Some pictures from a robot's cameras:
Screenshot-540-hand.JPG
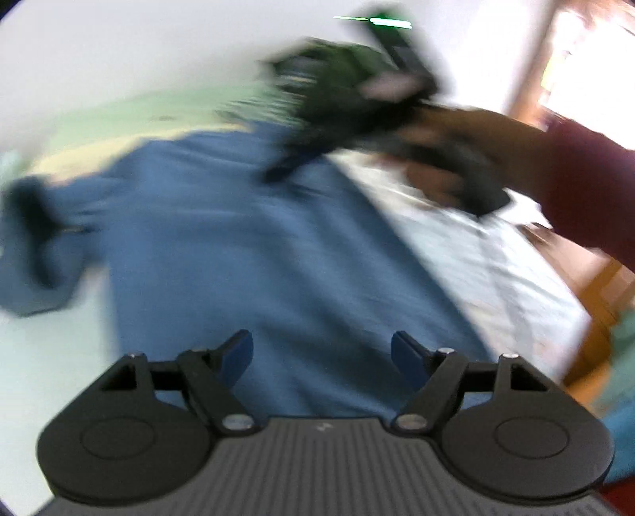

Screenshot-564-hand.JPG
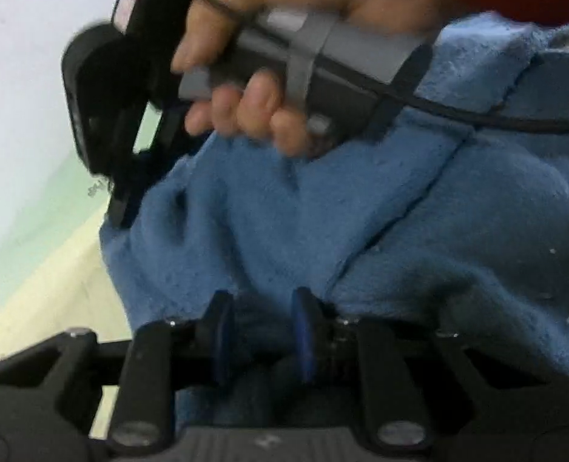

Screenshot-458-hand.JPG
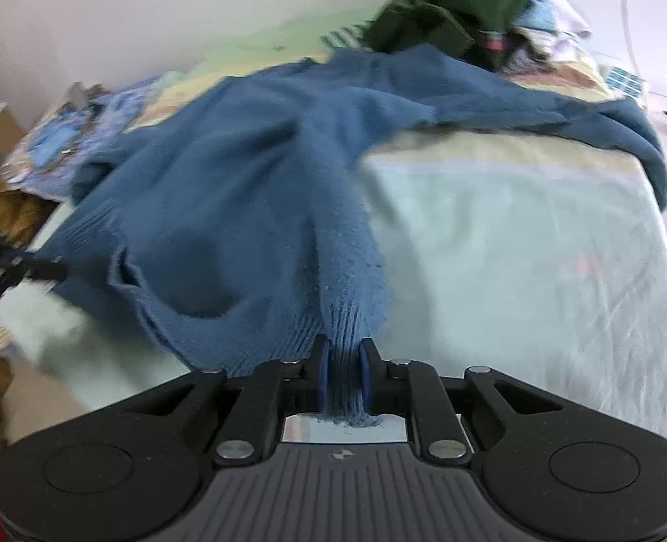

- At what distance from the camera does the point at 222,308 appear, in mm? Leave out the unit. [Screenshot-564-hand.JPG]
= 123
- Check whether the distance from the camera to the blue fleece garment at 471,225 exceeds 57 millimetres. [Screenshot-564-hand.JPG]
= Yep.
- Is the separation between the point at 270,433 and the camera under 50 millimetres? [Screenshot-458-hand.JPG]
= Nope.
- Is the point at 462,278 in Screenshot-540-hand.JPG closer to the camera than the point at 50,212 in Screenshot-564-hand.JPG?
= Yep.
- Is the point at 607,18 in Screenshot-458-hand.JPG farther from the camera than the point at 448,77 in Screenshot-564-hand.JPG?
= Yep.
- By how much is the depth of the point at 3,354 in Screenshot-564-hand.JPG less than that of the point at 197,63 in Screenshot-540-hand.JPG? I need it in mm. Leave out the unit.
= 208
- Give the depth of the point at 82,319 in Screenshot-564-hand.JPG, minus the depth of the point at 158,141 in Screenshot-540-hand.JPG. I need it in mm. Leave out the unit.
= -81
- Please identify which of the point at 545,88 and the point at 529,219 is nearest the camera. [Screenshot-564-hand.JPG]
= point at 529,219
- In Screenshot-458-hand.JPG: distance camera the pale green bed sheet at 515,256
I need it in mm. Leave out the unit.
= 218
